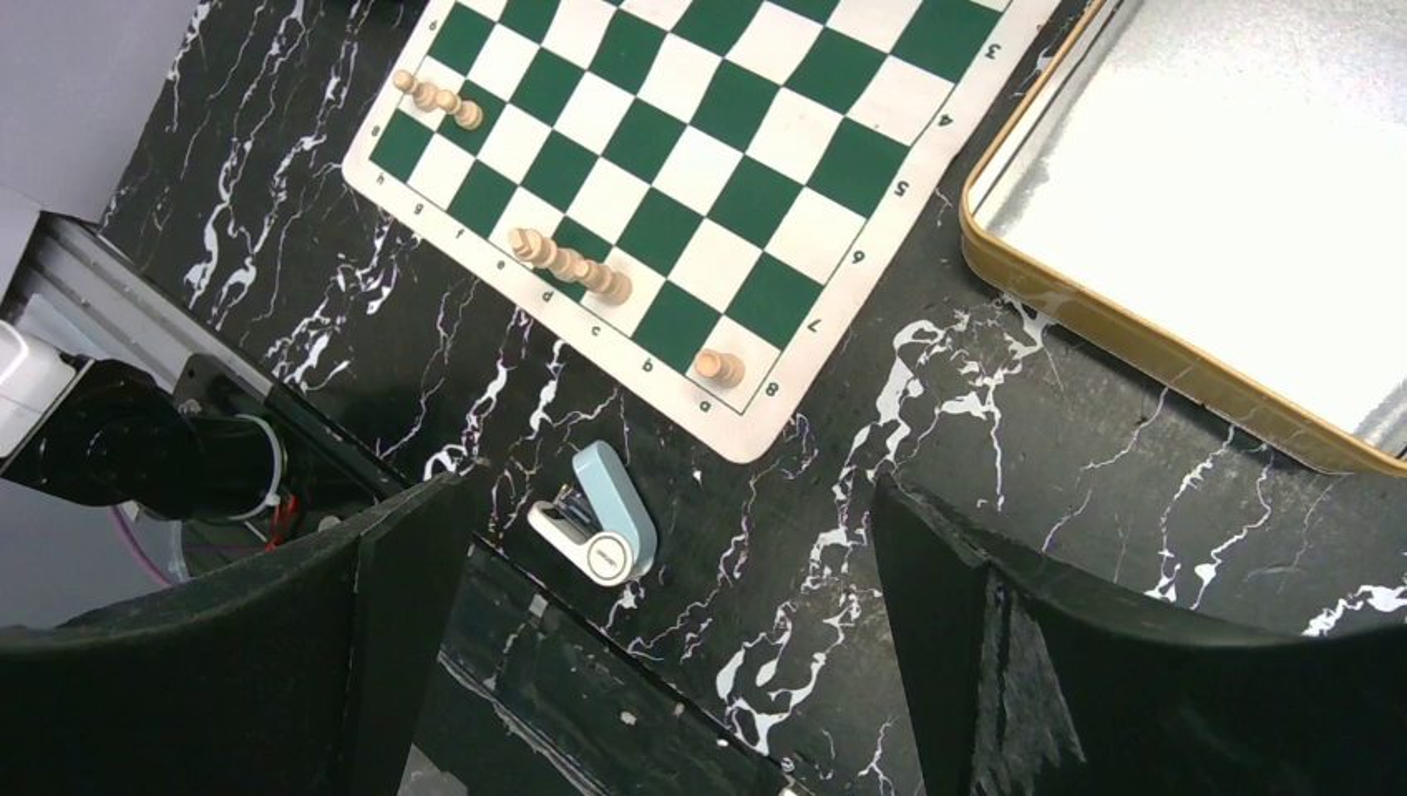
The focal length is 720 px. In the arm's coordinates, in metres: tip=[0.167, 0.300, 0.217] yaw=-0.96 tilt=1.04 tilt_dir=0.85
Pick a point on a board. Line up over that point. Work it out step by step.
Board: at (720, 140)
Where the gripper would land: (845, 491)
Offset right in the picture: about -0.055 m
Offset up in the picture: about 0.179 m
Picture right, in the arm's axes = (cos(yaw), sin(yaw)) = (cos(-0.96), sin(-0.96)) = (0.574, -0.819)
Picture up, in the arm's axes = (-sin(yaw), cos(yaw)) = (0.819, 0.574)
Move = offset right * picture right + offset up * picture up = -0.055 * (0.574, -0.819) + 0.179 * (0.819, 0.574) = (0.115, 0.148) m
Goal = tip + move = (0.167, 0.300) + (0.115, 0.148) = (0.282, 0.448) m
Distance to move = sqrt(0.115^2 + 0.148^2) = 0.187 m
Lined up already (within 0.02 m)? 0.187 >= 0.02, so no
